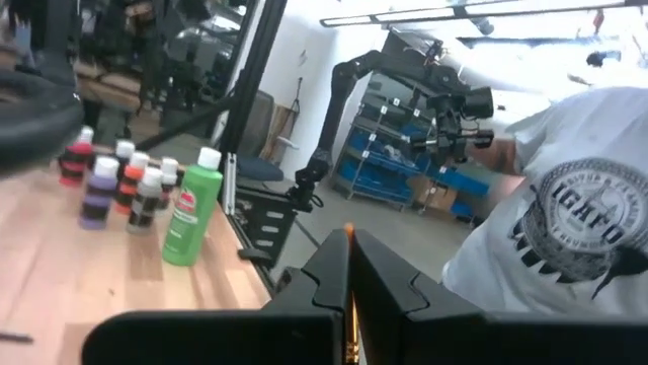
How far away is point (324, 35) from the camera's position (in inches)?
175.11

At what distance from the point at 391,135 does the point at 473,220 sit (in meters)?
2.360

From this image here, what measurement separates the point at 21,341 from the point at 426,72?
0.820 metres

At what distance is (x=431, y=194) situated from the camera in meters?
5.819

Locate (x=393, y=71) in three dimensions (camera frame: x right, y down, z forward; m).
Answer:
(0.169, -0.286, 0.822)

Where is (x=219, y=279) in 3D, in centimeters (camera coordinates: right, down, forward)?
(-15.1, 13.3, 46.3)

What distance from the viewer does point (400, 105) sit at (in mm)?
5284

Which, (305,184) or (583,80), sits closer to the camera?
(305,184)

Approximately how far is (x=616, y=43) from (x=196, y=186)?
412.2 cm

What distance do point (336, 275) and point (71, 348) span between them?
33.0cm

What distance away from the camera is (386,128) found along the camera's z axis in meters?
5.253

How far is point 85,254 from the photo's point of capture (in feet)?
1.324

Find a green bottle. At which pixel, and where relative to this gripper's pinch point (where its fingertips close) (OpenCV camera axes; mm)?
[193, 207], offset (-187, 10, 328)

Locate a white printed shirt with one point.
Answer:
(562,217)

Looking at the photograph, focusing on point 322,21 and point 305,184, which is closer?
point 305,184

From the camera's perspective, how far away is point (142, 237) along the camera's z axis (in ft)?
1.605

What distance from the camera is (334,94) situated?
2.868 ft

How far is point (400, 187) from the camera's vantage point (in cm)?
563.3

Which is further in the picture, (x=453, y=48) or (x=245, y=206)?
(x=453, y=48)
